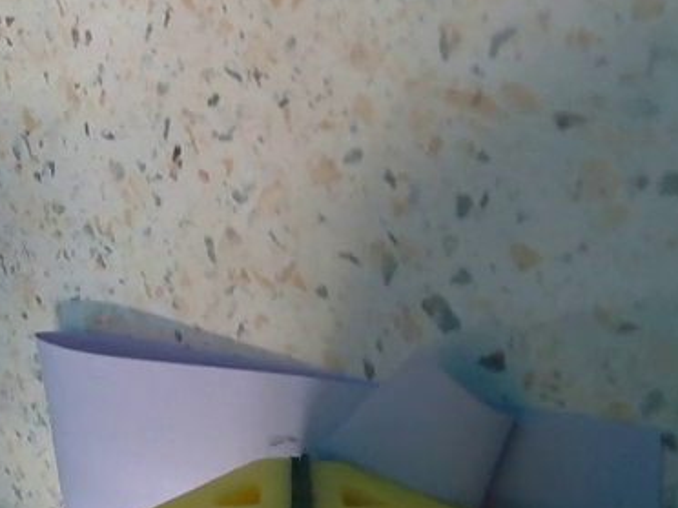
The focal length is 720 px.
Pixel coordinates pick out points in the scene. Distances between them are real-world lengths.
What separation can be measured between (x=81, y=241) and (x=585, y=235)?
81 mm

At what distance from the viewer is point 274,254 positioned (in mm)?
94

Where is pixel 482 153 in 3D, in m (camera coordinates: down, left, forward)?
(-0.011, -0.015, 0.076)

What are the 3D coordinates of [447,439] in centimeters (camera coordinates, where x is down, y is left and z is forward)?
(2.1, -1.2, 8.0)

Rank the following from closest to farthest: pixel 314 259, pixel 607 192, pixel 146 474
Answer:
1. pixel 607 192
2. pixel 314 259
3. pixel 146 474

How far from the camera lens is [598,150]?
70 millimetres

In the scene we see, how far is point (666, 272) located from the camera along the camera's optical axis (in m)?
0.068

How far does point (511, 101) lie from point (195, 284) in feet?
0.173

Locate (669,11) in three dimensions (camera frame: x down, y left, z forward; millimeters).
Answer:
(-22, -29, 64)

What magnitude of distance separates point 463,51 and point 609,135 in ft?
0.057

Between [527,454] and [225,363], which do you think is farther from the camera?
[225,363]

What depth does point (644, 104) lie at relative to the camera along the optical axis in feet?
0.219

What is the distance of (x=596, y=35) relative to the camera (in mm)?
68

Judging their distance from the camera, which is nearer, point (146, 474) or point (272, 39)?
point (272, 39)

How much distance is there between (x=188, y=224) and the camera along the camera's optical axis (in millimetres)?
102

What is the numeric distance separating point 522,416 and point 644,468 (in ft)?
0.041

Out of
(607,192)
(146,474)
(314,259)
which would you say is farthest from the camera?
(146,474)

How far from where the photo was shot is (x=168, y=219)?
0.104 meters

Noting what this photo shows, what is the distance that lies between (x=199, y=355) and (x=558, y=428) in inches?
2.06

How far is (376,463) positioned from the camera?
0.087 meters

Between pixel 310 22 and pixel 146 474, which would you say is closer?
pixel 310 22

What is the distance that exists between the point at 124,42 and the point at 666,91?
0.074 metres

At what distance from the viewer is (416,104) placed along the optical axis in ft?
0.260
